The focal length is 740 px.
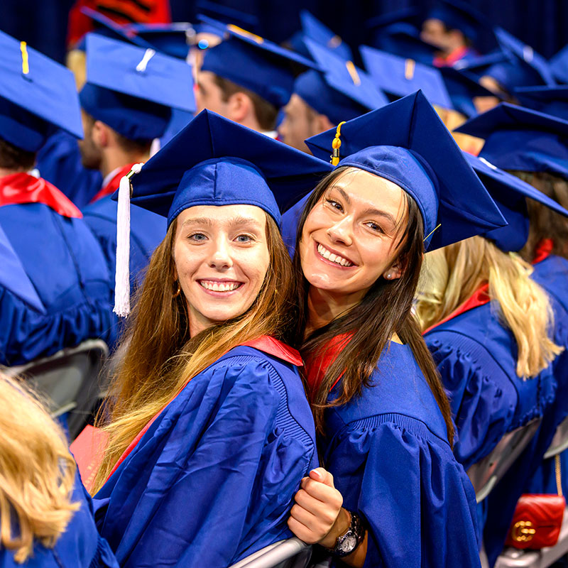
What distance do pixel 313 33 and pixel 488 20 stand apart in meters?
3.20

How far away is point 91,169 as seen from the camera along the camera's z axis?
364 cm

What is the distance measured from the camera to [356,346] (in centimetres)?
173

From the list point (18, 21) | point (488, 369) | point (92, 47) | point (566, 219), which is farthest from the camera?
point (18, 21)

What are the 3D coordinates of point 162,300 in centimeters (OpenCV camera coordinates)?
(-29, 4, 178)

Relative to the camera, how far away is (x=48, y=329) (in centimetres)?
249

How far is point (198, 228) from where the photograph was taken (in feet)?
5.46

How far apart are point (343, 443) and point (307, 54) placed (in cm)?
385

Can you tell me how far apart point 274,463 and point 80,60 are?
11.2 feet

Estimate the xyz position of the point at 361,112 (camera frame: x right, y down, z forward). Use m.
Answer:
(0.39, -0.87, 3.76)

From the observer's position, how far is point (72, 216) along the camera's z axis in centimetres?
271

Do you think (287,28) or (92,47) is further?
(287,28)

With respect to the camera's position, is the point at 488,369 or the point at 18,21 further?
the point at 18,21

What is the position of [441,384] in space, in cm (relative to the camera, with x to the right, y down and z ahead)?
(40, 25, 187)

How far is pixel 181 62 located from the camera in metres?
3.39

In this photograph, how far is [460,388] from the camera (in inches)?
81.9

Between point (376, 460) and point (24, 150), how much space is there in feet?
5.79

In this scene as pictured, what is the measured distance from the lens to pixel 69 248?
2.67 meters

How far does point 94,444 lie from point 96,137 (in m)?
1.94

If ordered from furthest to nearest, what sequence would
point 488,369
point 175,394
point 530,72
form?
point 530,72 > point 488,369 > point 175,394

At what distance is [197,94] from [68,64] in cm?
94

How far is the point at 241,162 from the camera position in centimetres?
173

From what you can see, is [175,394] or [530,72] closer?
[175,394]
